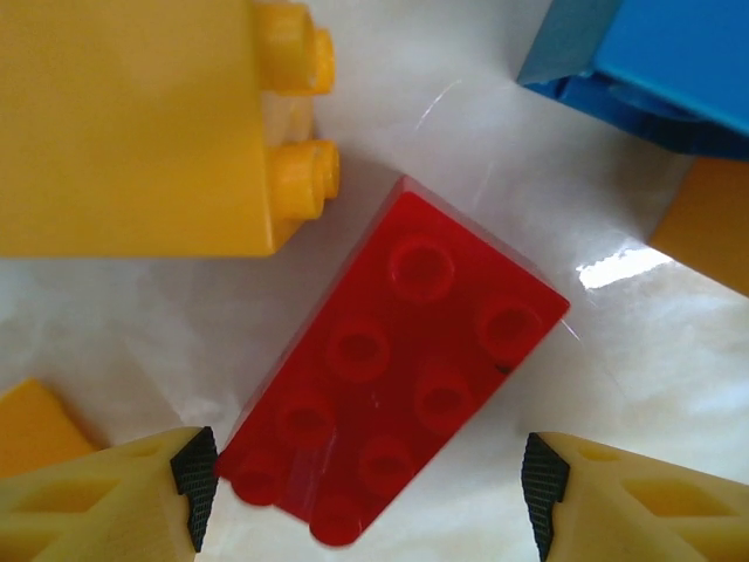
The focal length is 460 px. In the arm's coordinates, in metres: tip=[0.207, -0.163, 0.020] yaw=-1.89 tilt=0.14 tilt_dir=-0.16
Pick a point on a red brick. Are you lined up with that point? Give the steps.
Red brick: at (398, 375)
Spot straight below the gripper: (370, 452)
Offset right in the picture ≈ 0.004 m
Offset up in the picture ≈ 0.025 m
Picture right, in the arm's axes = (cos(yaw), sin(yaw)) = (cos(-1.89), sin(-1.89)) = (-0.314, -0.949)
Picture up, in the arm's axes = (-sin(yaw), cos(yaw)) = (0.949, -0.314)
Move = offset right · picture right + offset up · picture up = 0.004 · (-0.314, -0.949) + 0.025 · (0.949, -0.314) = (0.022, -0.012) m
Target = tip + move = (0.207, -0.163) + (0.022, -0.012) = (0.229, -0.175) m
Distance to move = √(0.022² + (-0.012)²) = 0.025 m
Lined up (within 0.02 m)? 0.025 ≥ 0.02, so no
